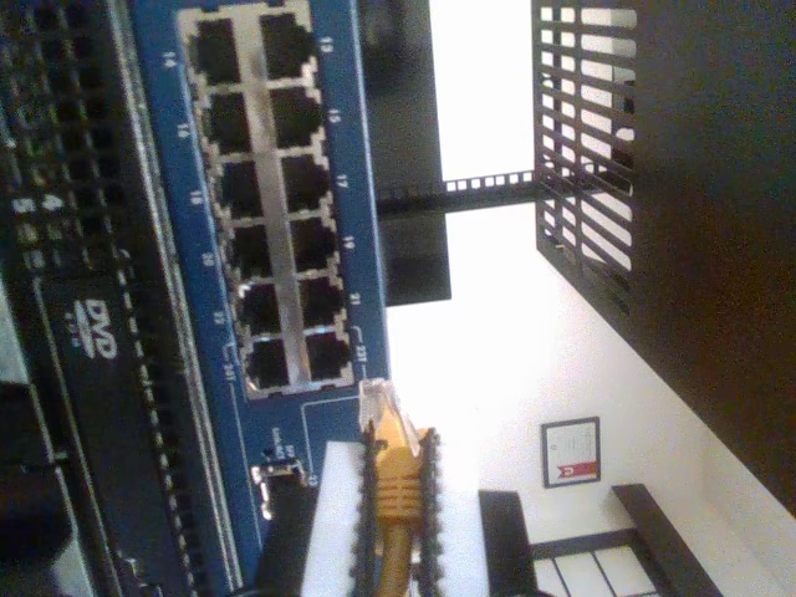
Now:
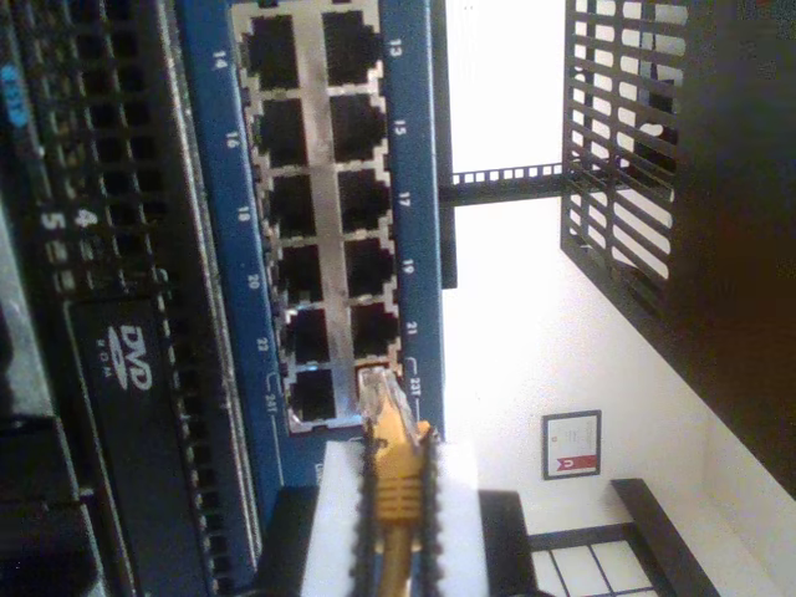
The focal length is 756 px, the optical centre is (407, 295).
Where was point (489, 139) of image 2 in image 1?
[478, 151]
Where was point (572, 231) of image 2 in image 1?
[547, 233]
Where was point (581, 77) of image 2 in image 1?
[549, 84]
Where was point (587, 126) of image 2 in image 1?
[557, 130]
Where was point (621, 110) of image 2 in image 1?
[585, 112]
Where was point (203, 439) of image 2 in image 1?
[165, 403]
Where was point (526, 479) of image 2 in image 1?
[528, 487]
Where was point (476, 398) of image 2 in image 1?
[474, 408]
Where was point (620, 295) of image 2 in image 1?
[591, 290]
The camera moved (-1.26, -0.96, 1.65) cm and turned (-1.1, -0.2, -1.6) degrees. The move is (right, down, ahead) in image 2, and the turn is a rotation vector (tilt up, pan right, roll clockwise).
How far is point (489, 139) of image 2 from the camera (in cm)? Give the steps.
Match in image 1: (478, 151)
Lens distortion: small
Without the rotation = (478, 151) rotated by (1.1, 0.2, 1.6) degrees = (485, 138)
Shift in x = 485 − 489 = -4 px, too small to triangulate
Depth ≈ 262.6 cm
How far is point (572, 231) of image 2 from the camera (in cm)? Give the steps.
Match in image 1: (547, 233)
Lens distortion: small
Without the rotation = (547, 233) rotated by (1.1, 0.2, 1.6) degrees = (552, 222)
Shift in x = 552 − 572 = -20 px
Pixels from centre = 552 − 407 = 145 px
Depth = (focal length × move right − pixels from centre × move ahead) / shift = (756 × (-1.26) − 145 × 1.65) / (-20) = (-952.56 − 239.25) / (-20) = -1191.81 / (-20) = 59.6 cm
